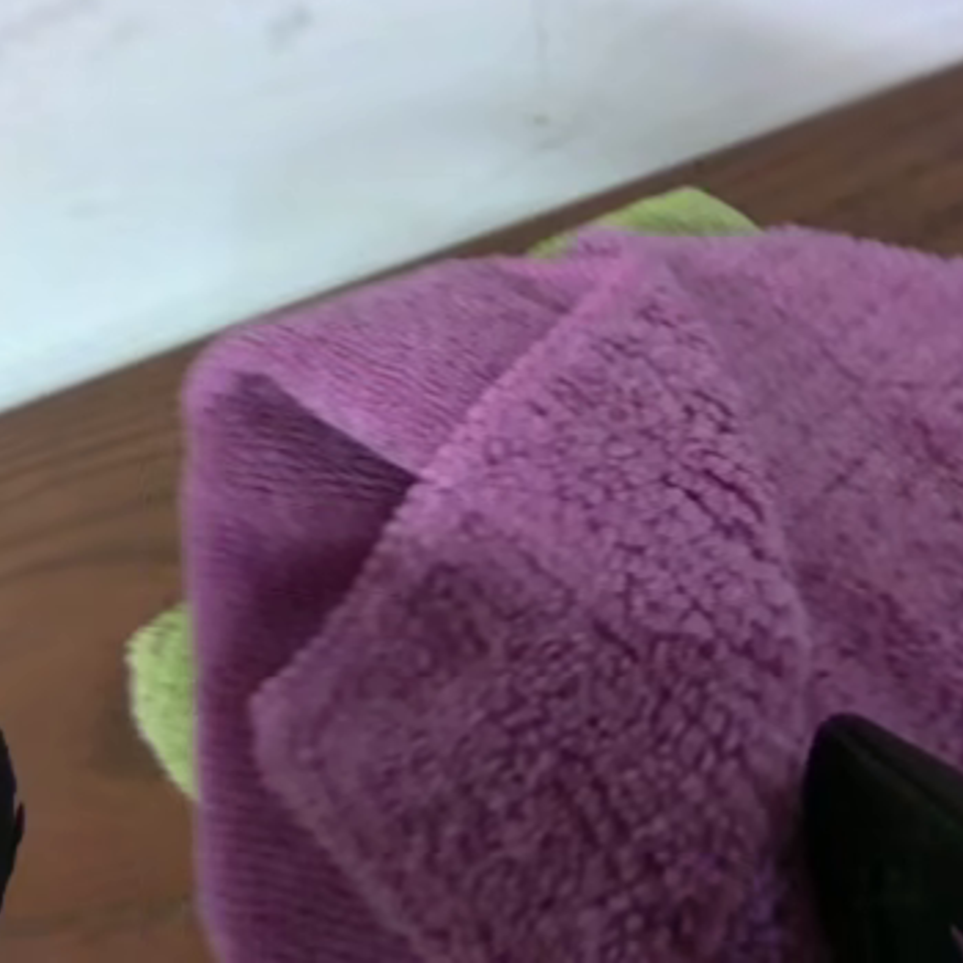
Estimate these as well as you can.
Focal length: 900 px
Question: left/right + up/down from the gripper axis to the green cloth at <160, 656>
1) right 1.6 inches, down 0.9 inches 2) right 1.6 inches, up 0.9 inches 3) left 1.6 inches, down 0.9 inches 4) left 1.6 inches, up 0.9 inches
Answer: 3

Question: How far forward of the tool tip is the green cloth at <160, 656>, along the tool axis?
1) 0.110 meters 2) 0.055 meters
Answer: 2

